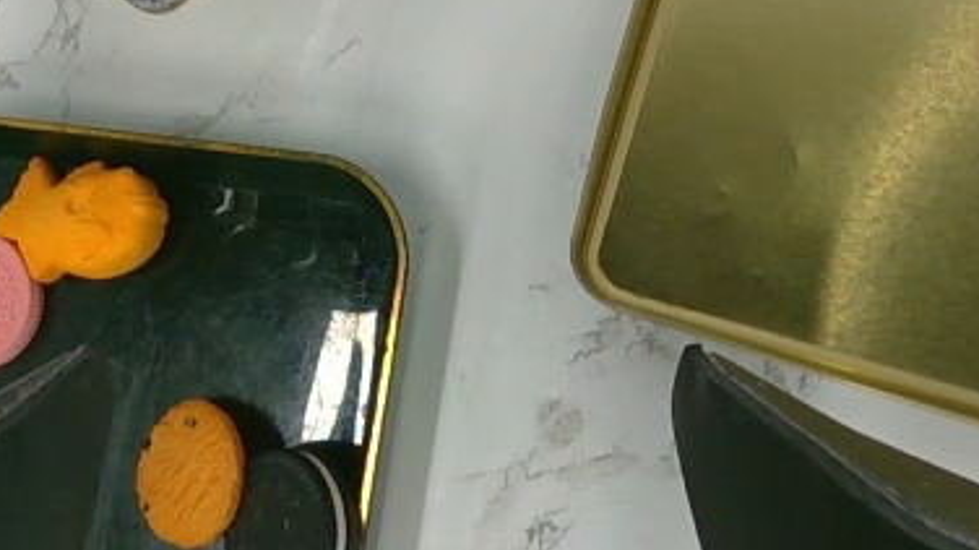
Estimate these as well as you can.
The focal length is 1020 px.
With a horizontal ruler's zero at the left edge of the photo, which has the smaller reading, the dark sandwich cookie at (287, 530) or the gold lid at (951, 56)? the dark sandwich cookie
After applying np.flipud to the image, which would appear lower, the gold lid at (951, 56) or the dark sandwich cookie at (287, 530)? the gold lid
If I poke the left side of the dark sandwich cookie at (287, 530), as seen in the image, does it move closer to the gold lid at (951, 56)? yes
